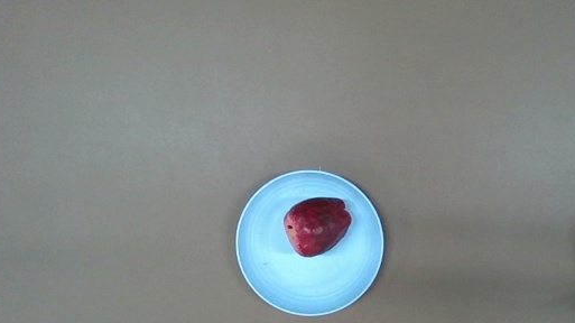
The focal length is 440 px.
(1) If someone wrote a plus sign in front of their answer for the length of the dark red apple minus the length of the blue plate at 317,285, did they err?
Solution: yes
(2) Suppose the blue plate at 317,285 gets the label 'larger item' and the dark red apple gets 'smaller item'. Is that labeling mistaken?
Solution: no
